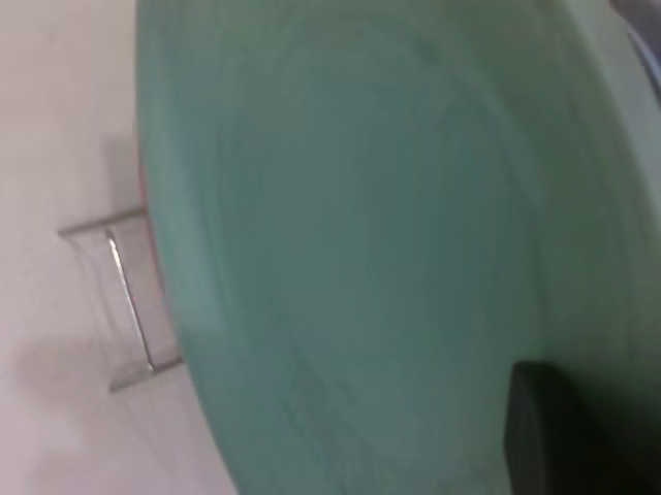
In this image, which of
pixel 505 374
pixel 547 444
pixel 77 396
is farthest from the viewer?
pixel 77 396

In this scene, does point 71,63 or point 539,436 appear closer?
point 539,436

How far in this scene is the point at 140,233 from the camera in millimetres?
363

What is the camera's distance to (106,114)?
14.32 inches

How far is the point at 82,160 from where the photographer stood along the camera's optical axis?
0.354 metres

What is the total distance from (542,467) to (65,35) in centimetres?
35.7

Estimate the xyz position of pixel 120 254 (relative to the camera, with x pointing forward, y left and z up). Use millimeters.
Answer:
(357, 116, -1)

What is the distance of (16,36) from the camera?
1.138 ft

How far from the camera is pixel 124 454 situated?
1.128 feet

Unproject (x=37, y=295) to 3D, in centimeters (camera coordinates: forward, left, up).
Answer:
(33.5, 15.2, -2.3)

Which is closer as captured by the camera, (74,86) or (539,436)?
(539,436)

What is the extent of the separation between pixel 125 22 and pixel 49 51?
0.049 meters

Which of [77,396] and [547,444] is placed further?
[77,396]

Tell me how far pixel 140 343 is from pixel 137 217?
7.3 cm

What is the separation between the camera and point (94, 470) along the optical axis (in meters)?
0.336

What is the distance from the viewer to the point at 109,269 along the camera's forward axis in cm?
35.3

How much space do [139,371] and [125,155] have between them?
0.124 metres

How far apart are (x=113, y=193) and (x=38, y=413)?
0.124 metres

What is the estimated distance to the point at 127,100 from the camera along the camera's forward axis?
0.370 metres

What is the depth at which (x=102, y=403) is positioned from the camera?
342mm

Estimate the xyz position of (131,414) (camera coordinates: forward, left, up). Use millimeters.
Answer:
(348, 106, -89)

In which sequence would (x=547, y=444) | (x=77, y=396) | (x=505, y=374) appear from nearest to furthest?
1. (x=547, y=444)
2. (x=505, y=374)
3. (x=77, y=396)

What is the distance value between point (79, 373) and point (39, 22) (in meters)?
0.197
